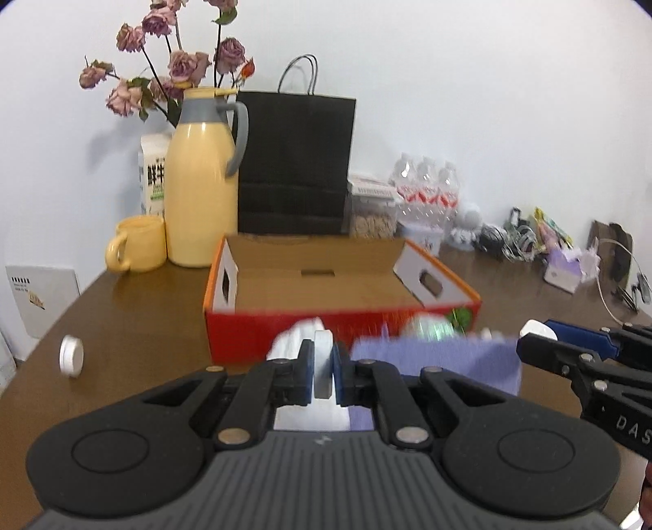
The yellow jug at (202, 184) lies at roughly 460 millimetres from the camera.
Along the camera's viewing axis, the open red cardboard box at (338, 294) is 485 millimetres out.
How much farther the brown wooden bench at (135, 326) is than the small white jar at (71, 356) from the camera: 115 millimetres.
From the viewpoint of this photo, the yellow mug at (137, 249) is 456 millimetres away.
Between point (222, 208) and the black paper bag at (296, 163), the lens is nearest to point (222, 208).
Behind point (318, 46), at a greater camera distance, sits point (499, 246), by 173 millimetres.
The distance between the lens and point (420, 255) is 502 millimetres.
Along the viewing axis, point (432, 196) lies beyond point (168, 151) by 284 millimetres.
